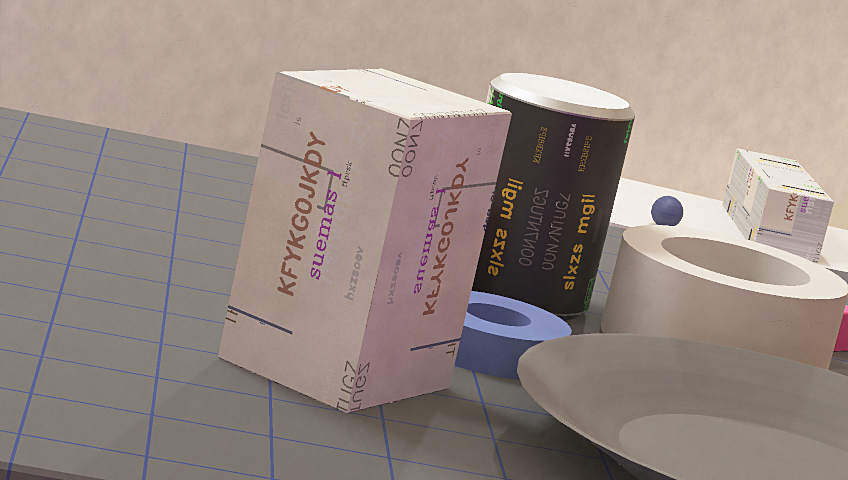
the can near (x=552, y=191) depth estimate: 113.4 centimeters.
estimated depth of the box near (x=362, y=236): 93.4 centimeters.
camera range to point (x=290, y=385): 96.0 centimeters.
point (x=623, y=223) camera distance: 248.1 centimeters.
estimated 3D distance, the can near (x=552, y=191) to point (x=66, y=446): 36.3 centimeters.
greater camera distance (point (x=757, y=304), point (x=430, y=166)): Point (x=757, y=304).
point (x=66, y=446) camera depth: 84.1 centimeters.
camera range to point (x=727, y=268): 119.5 centimeters.
